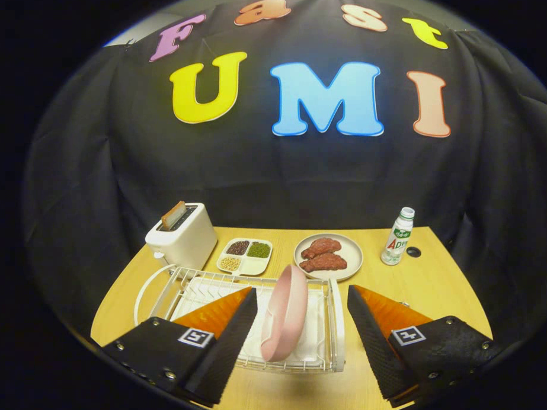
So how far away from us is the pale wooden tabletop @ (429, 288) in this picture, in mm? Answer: 342 millimetres
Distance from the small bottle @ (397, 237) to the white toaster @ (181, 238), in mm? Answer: 550 millimetres
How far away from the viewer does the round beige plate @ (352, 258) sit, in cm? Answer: 50.6 centimetres
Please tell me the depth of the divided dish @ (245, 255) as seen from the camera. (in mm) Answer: 559 millimetres
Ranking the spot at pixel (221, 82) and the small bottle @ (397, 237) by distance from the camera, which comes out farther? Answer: the spot at pixel (221, 82)
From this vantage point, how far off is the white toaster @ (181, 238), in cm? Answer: 45.5 centimetres
